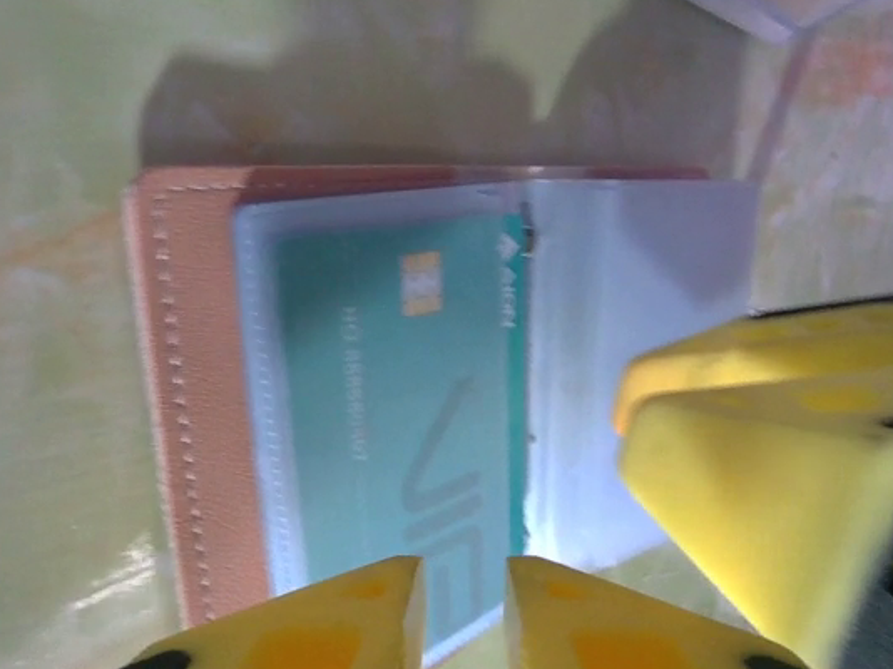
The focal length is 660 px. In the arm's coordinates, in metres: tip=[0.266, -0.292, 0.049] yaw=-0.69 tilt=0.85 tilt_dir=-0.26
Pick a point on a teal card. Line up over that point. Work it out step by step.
Teal card: at (407, 410)
Spot straight below the gripper: (359, 495)
Offset right in the image: about 0.011 m
Offset up in the image: about 0.013 m
Image right, in the arm's axes = (cos(yaw), sin(yaw)) = (cos(-0.69), sin(-0.69)) = (0.771, -0.637)
Image up, in the arm's axes = (-sin(yaw), cos(yaw)) = (0.637, 0.771)
Move = offset right * image right + offset up * image up = 0.011 * (0.771, -0.637) + 0.013 * (0.637, 0.771) = (0.017, 0.003) m
New position = tip + move = (0.266, -0.292) + (0.017, 0.003) = (0.283, -0.289) m
Distance to move = sqrt(0.017^2 + 0.003^2) = 0.017 m
Lined up before the move (within 0.02 m)? 0.017 < 0.02, so yes
